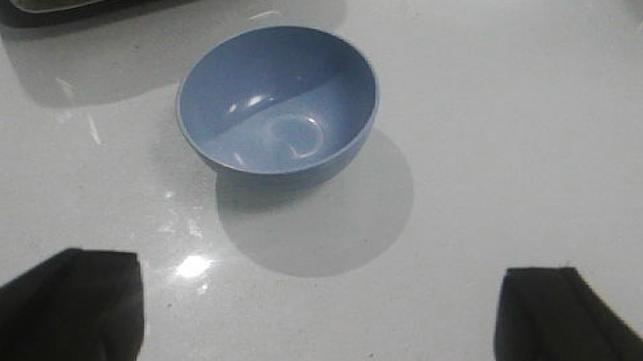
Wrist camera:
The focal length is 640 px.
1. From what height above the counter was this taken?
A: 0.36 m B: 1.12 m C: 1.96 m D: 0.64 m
A
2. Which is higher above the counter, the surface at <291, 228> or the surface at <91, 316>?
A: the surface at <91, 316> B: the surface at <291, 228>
A
